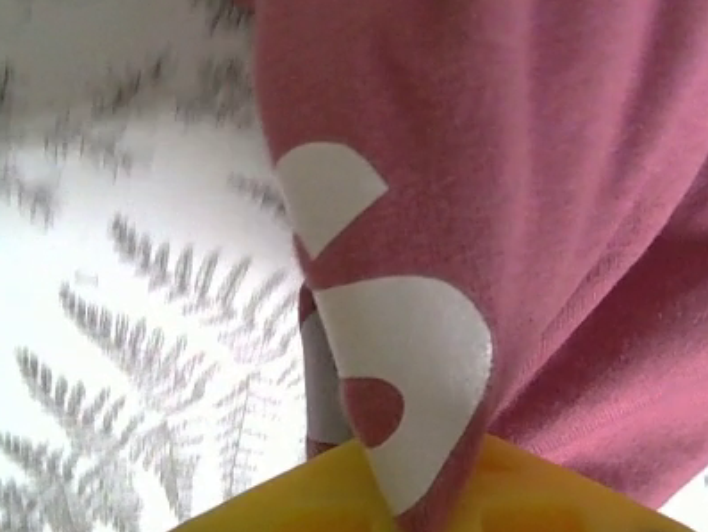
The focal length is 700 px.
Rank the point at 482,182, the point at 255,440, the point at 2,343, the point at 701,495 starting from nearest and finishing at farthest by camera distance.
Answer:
the point at 482,182
the point at 2,343
the point at 255,440
the point at 701,495

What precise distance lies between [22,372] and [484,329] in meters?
0.137

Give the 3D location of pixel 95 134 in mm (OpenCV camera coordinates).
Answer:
(-59, -30, 162)

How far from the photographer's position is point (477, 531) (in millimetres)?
69

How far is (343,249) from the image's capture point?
0.239 ft

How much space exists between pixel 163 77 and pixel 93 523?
0.113 metres

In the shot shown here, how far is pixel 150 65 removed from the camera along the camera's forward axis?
0.161 metres

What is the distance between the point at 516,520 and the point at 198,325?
0.122 m

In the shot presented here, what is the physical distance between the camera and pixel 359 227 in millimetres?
72

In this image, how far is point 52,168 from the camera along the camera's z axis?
16.1cm

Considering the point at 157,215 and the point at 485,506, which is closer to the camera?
the point at 485,506

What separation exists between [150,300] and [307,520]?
112mm

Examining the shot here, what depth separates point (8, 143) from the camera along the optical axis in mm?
157

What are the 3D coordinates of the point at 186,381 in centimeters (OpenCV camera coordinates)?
(-4.2, 2.9, 18.4)

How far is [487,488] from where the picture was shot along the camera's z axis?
0.075m

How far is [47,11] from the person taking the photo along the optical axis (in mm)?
152

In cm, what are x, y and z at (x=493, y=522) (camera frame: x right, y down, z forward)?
(1.4, 2.6, 7.2)

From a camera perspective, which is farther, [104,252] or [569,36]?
[104,252]

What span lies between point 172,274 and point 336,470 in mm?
106

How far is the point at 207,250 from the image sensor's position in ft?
0.579

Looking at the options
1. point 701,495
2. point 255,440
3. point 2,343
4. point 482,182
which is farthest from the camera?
point 701,495

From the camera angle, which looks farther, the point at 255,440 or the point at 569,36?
the point at 255,440

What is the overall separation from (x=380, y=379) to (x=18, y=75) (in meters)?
0.124
